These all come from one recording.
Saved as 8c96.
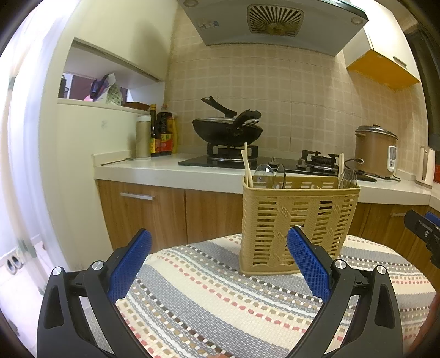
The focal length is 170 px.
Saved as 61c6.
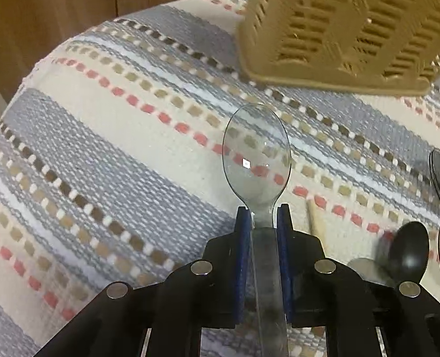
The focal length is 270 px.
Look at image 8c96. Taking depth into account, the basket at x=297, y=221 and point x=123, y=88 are 53 in apart.
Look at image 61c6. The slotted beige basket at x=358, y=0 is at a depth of 4 in.
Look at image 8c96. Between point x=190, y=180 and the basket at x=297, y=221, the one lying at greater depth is point x=190, y=180.
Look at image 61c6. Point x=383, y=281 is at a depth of 5 in.
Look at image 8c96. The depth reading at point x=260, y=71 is 34 in.
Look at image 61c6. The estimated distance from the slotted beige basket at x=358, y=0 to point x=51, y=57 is 9 in.
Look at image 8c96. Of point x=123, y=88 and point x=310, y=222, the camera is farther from point x=123, y=88.
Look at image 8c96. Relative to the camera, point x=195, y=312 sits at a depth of 7 in.
